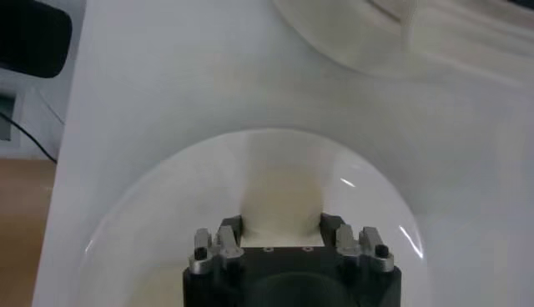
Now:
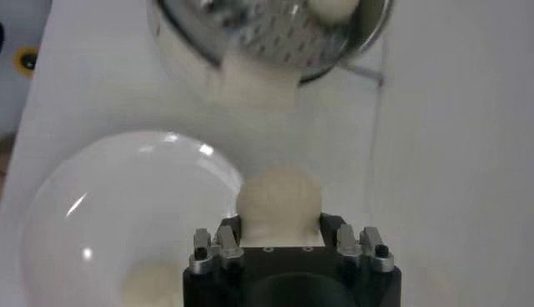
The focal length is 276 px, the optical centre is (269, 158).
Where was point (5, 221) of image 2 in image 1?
[53, 283]
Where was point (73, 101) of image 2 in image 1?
[139, 85]
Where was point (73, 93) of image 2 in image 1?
[137, 72]
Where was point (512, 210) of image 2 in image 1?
out of view
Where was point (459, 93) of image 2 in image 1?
out of view
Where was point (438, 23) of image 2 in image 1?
out of view
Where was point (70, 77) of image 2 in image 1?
[132, 46]
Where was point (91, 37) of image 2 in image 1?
out of view
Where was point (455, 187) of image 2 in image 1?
out of view
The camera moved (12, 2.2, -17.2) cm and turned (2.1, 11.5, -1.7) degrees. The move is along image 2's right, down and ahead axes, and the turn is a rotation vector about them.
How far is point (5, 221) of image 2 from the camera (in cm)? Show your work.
Same point in image 1: (53, 283)
Lens distortion: small
Without the rotation = (53, 283) rotated by (-2.1, -11.5, 1.7) degrees = (-66, 316)
Parallax in y = 316 - 221 = 95 px
Pixels from centre = 316 - 158 = 158 px
Depth = (focal length · move down - pixels from centre · move ahead) / parallax = (276 · 2.2 - 158 · (-17.2)) / 95 = (607.2 - (-2717.6)) / 95 = 3324.8 / 95 = 35.0 cm
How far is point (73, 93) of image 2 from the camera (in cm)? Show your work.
Same point in image 1: (137, 72)
Lens distortion: small
Without the rotation = (137, 72) rotated by (-2.1, -11.5, 1.7) degrees = (66, 68)
Parallax in y = 68 - 93 = -25 px
Pixels from centre = 68 - 158 = -90 px
Depth = (focal length · move down - pixels from centre · move ahead) / parallax = (276 · 2.2 - (-90) · (-17.2)) / (-25) = (607.2 - 1548) / (-25) = -940.8 / (-25) = 37.6 cm
